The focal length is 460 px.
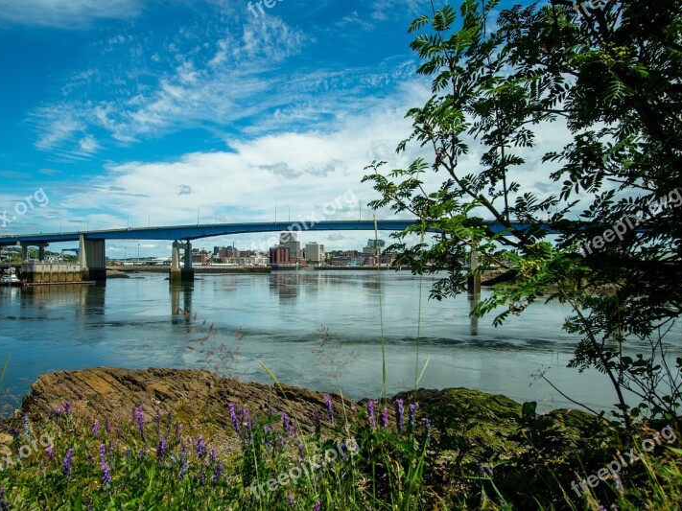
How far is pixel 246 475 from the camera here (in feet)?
8.71

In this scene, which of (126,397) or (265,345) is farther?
(265,345)

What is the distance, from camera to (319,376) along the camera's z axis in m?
11.7

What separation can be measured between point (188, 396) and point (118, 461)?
4751 mm

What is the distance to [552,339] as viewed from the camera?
19.1 meters

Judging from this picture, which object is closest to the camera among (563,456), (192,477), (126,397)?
(192,477)

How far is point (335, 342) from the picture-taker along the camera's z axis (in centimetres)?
1709

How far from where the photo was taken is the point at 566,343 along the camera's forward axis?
18137 millimetres

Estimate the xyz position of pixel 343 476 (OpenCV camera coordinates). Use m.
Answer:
(0.02, 1.33, 2.75)

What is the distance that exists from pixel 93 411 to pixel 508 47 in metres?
6.43

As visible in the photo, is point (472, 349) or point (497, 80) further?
point (472, 349)

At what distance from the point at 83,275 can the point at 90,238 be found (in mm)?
7649

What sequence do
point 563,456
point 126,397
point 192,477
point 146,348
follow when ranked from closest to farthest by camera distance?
1. point 192,477
2. point 563,456
3. point 126,397
4. point 146,348

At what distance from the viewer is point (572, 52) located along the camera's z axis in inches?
125

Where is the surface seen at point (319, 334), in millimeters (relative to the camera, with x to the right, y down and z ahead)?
(-932, 3431, 20027)

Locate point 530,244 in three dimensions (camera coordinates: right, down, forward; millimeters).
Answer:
(1268, -70, 3117)

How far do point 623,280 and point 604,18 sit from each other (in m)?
2.03

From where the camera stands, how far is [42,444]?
317 centimetres

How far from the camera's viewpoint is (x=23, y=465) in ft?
9.47

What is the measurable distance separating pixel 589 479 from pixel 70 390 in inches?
297

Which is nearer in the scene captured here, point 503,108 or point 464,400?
point 503,108

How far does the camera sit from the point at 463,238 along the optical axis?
3.17 metres

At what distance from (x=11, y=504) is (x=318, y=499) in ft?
5.08
